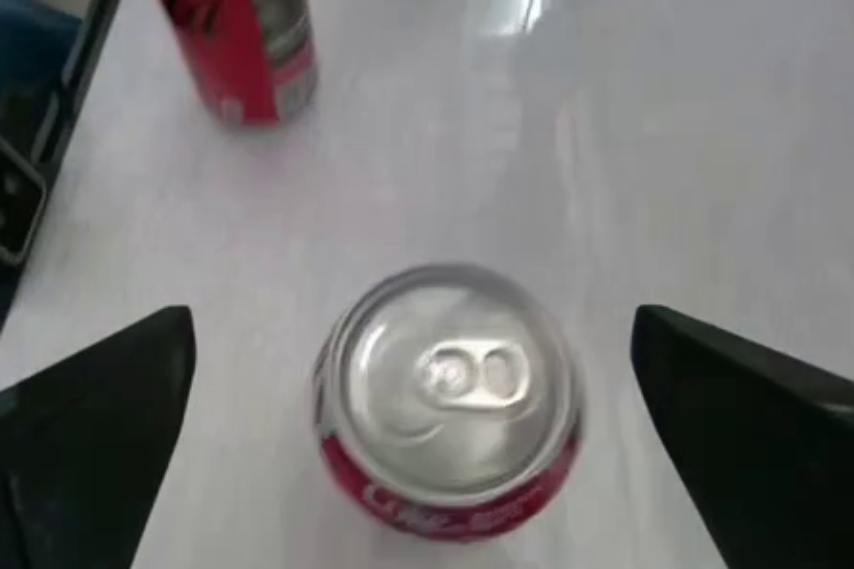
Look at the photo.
the red-sided can near (449, 403) observed depth	135 millimeters.
width of the red-sided can near (449, 403)	61 millimeters.
